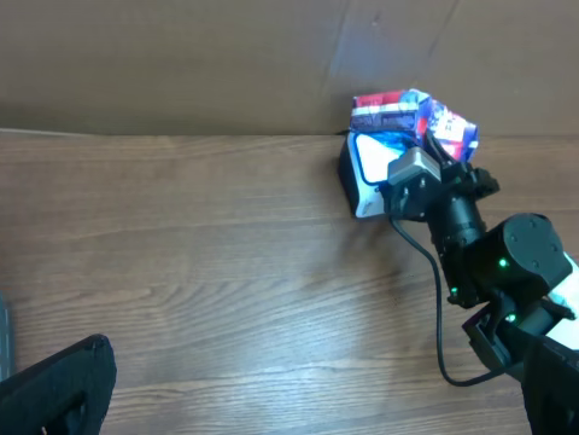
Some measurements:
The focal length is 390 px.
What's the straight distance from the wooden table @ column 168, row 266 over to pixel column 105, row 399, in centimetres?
approx 48.6 centimetres
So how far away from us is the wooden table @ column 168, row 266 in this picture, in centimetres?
The wooden table @ column 168, row 266 sits about 56.0 centimetres away.
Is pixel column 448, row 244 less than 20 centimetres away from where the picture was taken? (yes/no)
No.
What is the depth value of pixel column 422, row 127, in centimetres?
The camera is 47.1 centimetres from pixel column 422, row 127.
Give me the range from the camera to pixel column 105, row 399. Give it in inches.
Around 3.6 inches.
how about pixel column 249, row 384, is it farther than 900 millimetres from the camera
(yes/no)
No.
